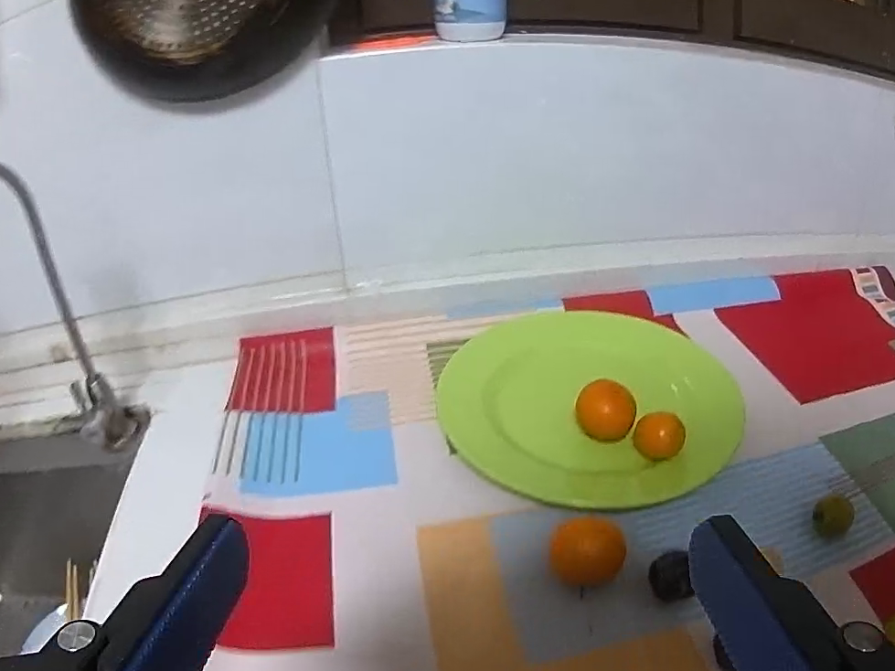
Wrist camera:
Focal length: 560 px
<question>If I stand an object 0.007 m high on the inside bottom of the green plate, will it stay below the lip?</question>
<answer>Yes.</answer>
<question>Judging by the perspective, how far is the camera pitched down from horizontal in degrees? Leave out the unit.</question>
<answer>31</answer>
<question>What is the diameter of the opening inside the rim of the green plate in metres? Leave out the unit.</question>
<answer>0.192</answer>
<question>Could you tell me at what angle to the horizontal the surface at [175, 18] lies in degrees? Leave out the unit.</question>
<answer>85</answer>
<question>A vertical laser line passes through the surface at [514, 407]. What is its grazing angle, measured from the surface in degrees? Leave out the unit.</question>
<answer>85</answer>
